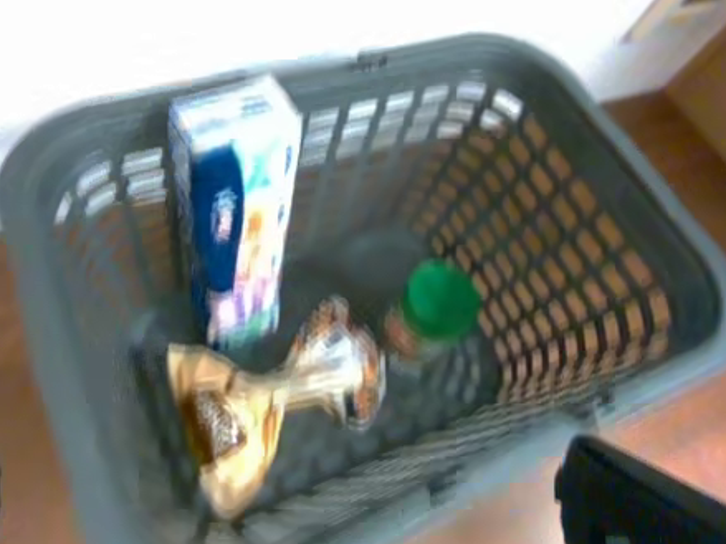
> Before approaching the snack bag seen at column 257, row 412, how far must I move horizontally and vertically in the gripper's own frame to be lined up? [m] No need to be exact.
left by 0.04 m; down by 0.25 m
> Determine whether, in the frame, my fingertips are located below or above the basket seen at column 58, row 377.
below
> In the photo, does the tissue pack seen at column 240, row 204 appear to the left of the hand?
yes
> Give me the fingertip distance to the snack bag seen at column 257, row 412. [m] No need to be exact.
about 0.41 m
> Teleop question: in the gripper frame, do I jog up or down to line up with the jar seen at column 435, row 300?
down
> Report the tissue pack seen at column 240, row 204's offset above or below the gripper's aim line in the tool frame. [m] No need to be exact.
down by 0.04 m
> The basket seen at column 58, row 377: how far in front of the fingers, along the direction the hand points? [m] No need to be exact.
about 0.14 m
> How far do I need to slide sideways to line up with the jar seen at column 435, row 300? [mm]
right by 121 mm
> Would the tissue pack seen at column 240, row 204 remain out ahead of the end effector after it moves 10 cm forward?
yes
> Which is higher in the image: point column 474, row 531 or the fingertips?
the fingertips
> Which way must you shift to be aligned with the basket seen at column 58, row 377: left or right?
left
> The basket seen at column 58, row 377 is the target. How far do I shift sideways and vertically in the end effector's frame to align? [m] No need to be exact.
left by 0.12 m; down by 0.09 m
